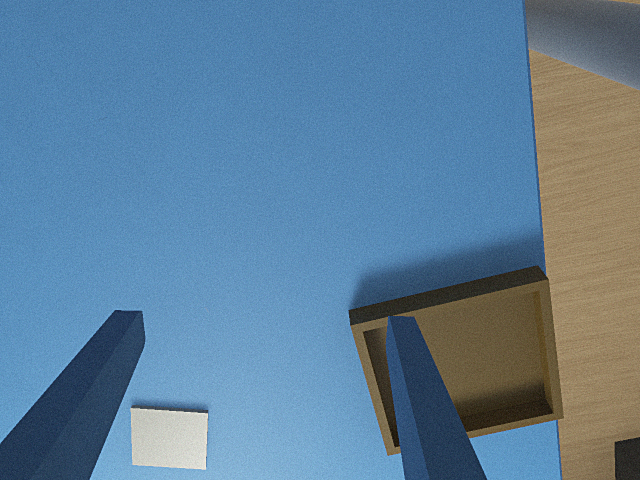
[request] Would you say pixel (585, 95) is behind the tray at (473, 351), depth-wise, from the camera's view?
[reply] yes
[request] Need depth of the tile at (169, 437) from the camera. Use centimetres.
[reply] roughly 37.6 cm
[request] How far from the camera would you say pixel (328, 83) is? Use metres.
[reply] roughly 0.287 m
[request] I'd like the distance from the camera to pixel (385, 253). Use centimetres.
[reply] roughly 32.7 cm
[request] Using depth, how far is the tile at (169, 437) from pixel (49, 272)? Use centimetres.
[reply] roughly 13.1 cm
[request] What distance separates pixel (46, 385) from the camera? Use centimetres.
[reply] roughly 36.0 cm
